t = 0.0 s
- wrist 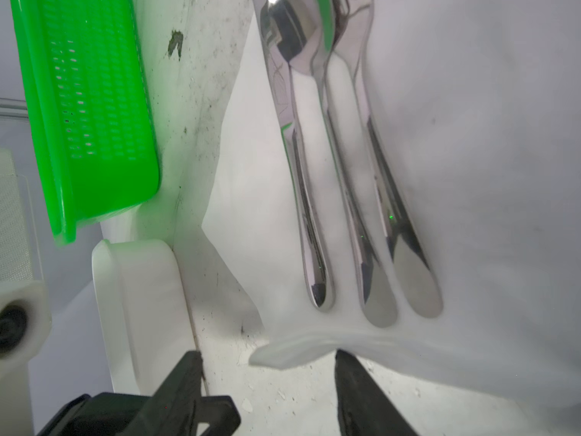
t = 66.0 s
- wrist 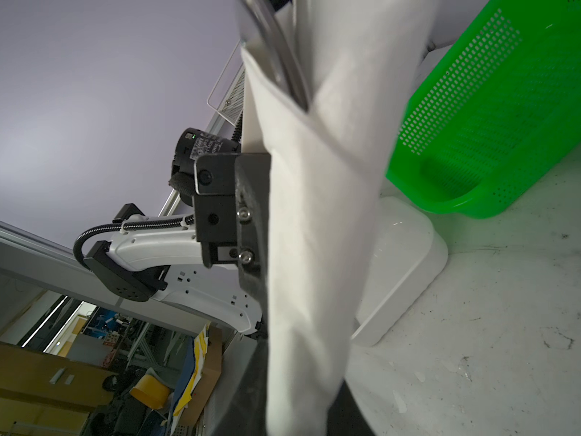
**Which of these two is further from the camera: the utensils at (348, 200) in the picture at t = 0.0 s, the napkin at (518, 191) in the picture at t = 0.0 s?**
The utensils.

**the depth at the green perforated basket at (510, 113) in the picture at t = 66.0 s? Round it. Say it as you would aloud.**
Forty centimetres.

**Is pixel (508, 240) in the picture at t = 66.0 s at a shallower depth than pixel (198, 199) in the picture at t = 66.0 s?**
No.

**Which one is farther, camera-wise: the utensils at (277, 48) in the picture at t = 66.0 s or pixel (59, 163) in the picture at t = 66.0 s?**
Pixel (59, 163) in the picture at t = 66.0 s.

